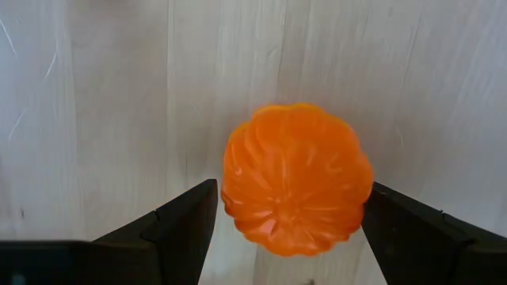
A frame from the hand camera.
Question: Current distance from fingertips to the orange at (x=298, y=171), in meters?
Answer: 0.031 meters

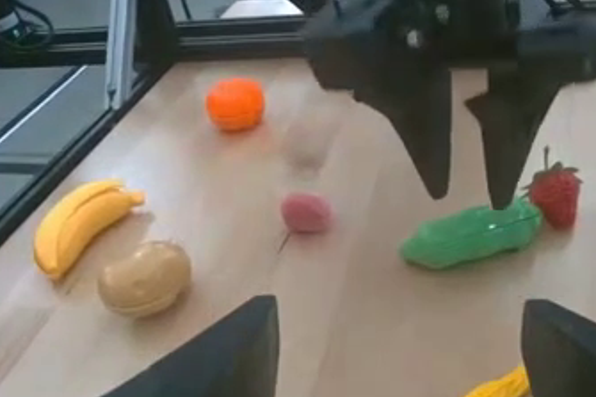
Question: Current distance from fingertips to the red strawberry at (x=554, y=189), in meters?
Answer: 0.294 meters

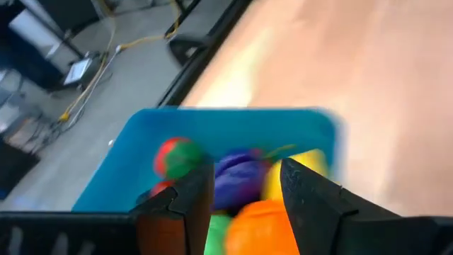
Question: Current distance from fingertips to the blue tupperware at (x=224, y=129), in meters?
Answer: 0.083 meters

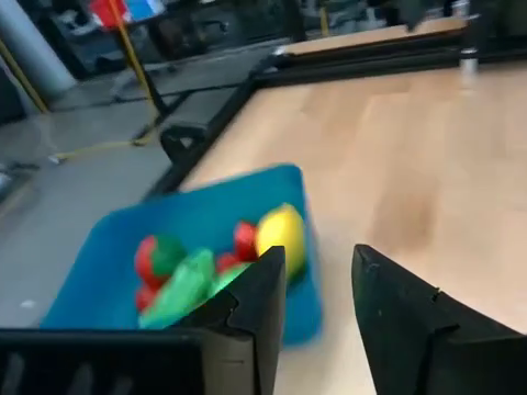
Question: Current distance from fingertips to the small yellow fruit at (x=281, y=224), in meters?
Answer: 0.159 meters

